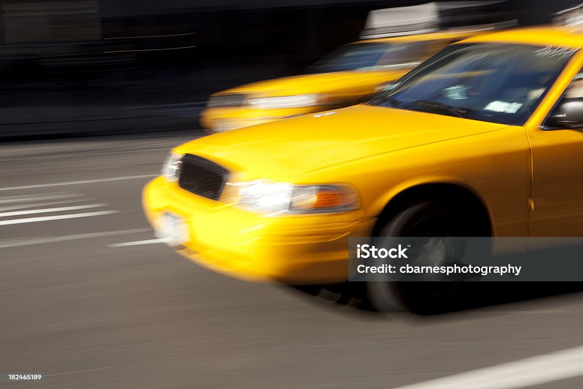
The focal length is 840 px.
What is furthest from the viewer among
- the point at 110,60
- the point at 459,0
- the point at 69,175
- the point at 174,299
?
the point at 459,0

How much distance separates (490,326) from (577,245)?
83 cm

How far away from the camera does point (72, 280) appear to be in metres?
5.54

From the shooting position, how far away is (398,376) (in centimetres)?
396

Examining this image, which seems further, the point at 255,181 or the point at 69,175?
the point at 69,175

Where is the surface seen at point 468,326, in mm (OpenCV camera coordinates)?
(968, 721, 4578)

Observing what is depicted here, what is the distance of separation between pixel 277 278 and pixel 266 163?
2.19 feet

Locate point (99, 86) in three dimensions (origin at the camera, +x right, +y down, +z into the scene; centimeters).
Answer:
(-365, -204, 1592)

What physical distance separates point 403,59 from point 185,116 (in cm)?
603

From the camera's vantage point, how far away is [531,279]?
17.5ft

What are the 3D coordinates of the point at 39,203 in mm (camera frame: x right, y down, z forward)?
(-2418, 82, 8055)

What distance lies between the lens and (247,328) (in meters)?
4.62

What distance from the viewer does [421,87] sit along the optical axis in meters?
5.71

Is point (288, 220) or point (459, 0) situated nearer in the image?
point (288, 220)

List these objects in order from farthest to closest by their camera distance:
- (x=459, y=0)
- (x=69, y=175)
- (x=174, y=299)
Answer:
(x=459, y=0) → (x=69, y=175) → (x=174, y=299)

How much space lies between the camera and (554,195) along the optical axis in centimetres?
470

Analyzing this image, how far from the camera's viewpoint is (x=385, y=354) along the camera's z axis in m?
4.22

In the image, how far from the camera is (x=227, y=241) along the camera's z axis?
4445 millimetres

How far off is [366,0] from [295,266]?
17105 millimetres

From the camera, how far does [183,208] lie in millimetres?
4855

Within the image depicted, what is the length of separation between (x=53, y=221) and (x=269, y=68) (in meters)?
12.2

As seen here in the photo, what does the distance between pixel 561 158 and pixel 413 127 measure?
84 cm

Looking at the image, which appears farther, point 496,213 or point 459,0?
point 459,0
